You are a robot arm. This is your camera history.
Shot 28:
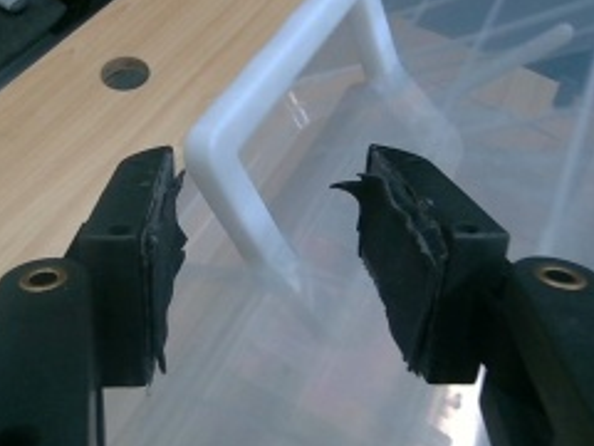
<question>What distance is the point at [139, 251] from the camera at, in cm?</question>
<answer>7.7 cm</answer>
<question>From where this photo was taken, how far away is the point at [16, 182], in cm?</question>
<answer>43.5 cm</answer>
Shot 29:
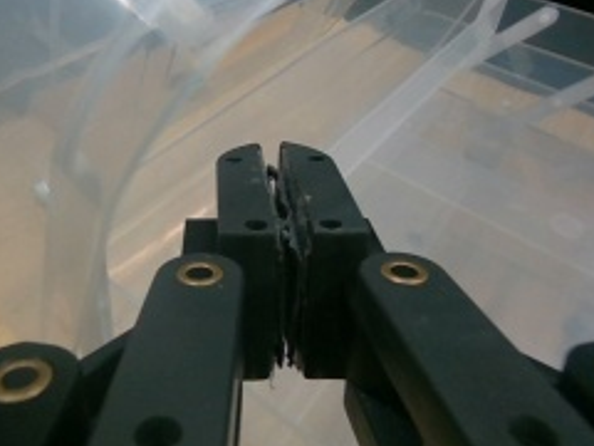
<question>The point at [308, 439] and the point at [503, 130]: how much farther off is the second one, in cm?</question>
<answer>18.2 cm</answer>
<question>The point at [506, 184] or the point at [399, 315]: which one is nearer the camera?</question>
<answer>the point at [399, 315]</answer>
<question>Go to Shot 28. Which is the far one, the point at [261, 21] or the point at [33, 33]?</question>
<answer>the point at [33, 33]</answer>
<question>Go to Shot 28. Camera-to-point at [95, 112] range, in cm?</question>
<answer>48.7 cm</answer>
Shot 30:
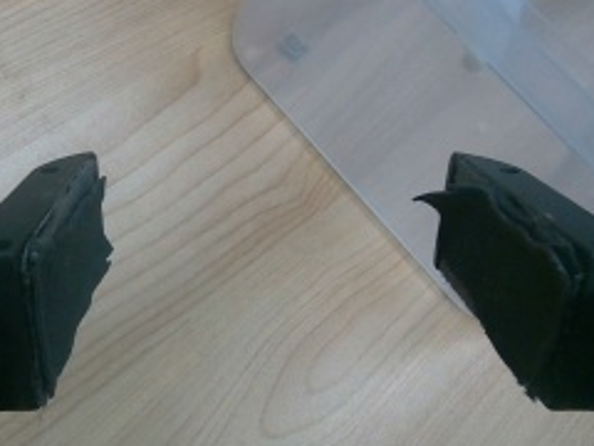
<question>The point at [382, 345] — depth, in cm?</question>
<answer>20.2 cm</answer>
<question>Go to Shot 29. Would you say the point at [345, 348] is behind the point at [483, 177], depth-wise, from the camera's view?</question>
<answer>nope</answer>
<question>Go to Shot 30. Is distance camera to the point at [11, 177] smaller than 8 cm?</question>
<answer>nope</answer>
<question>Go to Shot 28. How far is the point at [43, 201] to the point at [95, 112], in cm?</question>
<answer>10.7 cm</answer>
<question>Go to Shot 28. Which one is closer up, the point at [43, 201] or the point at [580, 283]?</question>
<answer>the point at [580, 283]</answer>
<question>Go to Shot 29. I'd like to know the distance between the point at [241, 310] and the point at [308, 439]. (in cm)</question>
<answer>26.2 cm</answer>
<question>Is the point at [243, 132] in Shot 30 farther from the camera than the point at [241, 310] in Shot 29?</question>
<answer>yep</answer>
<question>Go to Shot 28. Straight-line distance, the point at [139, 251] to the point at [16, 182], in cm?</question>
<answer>42.2 cm</answer>
